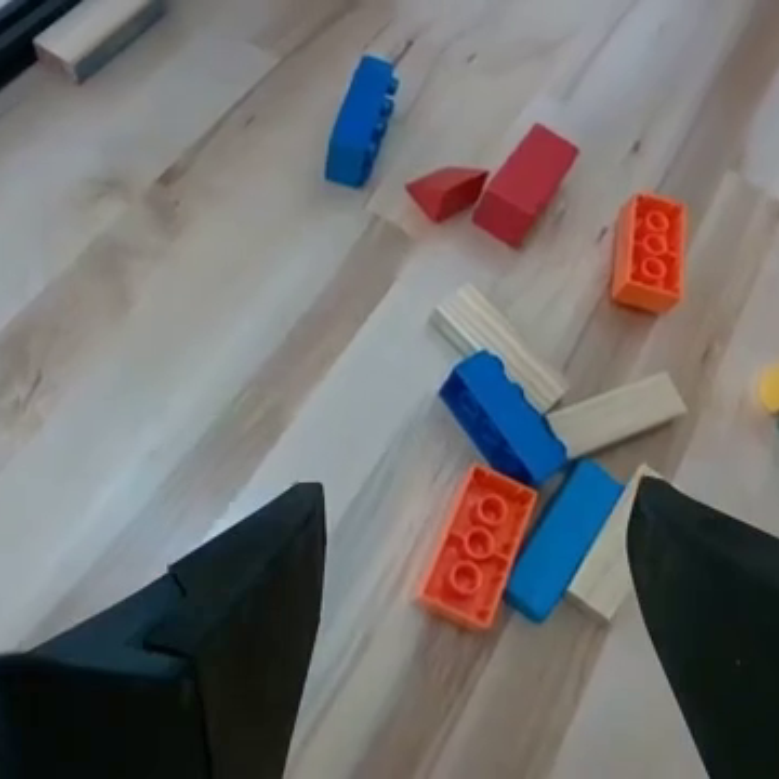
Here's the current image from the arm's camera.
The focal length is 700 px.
Is the small orange block @ column 496, row 500 positioned less than 31 cm from the arm's fingertips? Reply YES or NO.
YES
what's the forward distance to the blue studded block @ column 505, row 425 from the fingertips along the approach axis
In cm, please. Number only.
19.7
Follow the gripper's pointing line: does it get within 5 cm of the blue studded block @ column 505, row 425? Reply YES or NO.
NO
Along the approach axis only, how far from the fingertips to the tan wooden block @ column 472, row 325, in cm? Number only.
24.9
